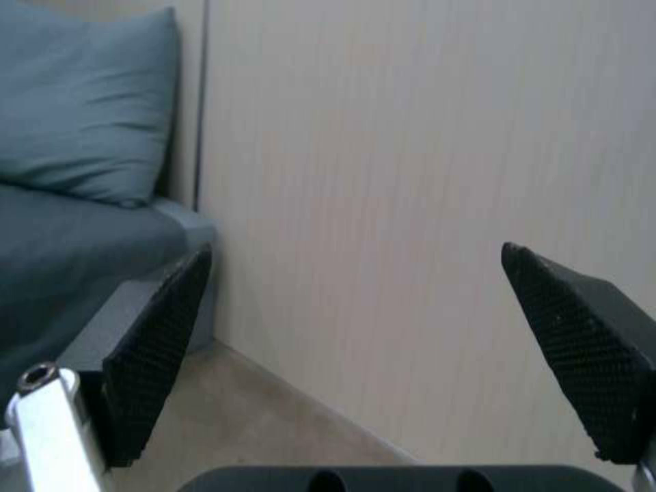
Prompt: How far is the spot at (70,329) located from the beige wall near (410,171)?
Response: about 67 centimeters

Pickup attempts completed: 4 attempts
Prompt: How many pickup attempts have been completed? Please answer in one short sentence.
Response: A total of 4 attempts have been completed.

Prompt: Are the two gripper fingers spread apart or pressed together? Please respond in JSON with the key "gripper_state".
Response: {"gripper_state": "spread apart"}

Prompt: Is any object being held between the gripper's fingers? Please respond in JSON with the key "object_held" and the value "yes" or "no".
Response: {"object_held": "no"}

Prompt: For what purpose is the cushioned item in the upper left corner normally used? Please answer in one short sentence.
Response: It is normally used to support the head or back while a person rests.

